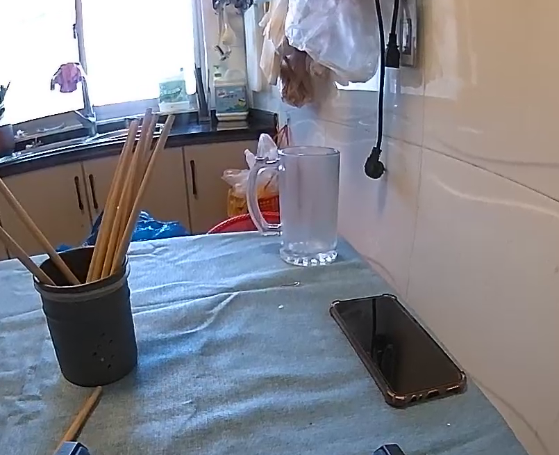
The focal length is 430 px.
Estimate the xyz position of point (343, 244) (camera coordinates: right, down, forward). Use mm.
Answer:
(95, 24, 636)

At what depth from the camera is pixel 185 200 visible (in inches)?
60.75

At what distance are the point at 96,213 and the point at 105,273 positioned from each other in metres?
1.270

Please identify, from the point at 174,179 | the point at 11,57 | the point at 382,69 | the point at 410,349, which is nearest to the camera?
the point at 410,349

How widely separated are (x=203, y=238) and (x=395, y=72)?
1.430 ft

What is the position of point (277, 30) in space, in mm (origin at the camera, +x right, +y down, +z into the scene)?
(8, -495, 985)

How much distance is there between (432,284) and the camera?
0.643m

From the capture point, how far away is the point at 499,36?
17.06 inches

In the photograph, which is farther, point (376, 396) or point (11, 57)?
point (11, 57)

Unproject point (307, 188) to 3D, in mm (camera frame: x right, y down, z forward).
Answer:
(36, -50, 541)

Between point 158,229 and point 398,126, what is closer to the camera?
point 398,126

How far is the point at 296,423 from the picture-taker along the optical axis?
0.292 metres

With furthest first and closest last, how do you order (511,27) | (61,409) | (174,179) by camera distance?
(174,179) > (511,27) > (61,409)

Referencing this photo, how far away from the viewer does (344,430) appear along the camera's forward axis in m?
0.286

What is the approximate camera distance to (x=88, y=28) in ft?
5.928

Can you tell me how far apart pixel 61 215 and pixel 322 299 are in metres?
1.288

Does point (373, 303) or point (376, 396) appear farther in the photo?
point (373, 303)

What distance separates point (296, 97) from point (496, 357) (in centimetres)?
85.7

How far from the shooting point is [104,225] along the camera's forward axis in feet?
1.088

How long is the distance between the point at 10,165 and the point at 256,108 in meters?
1.023

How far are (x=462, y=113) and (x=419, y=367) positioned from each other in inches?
14.28

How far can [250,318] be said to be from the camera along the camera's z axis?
43.5 centimetres

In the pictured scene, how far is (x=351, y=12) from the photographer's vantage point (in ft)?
2.320
